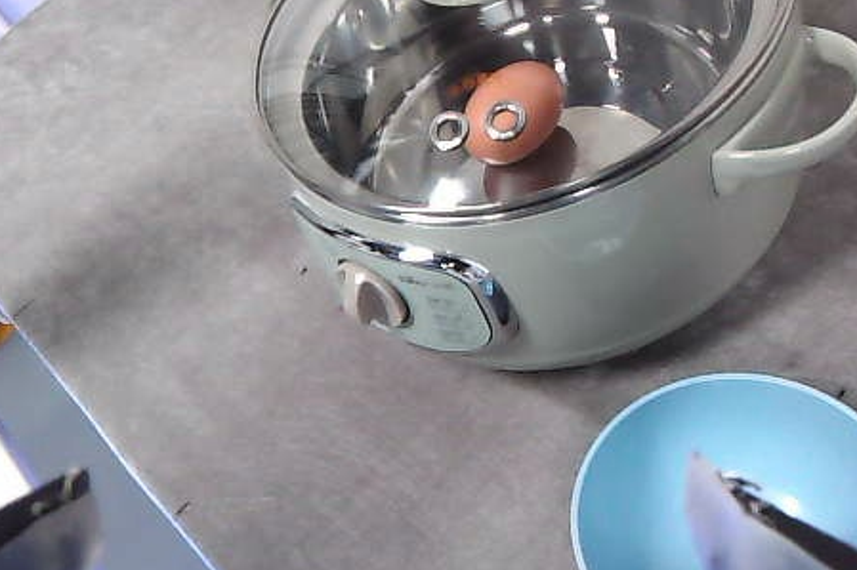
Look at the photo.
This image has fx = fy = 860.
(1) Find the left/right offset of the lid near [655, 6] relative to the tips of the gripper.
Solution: 12.7 cm right
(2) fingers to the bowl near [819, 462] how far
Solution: about 26.2 cm
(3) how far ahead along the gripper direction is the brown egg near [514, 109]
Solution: about 30.8 cm
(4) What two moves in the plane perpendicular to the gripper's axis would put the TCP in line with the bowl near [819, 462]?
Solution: 16.4 cm right, 9.9 cm down
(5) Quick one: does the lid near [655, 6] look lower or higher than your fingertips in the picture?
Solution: higher
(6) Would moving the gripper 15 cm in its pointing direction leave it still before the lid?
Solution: yes
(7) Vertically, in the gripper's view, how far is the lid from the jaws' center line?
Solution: 6.6 cm up
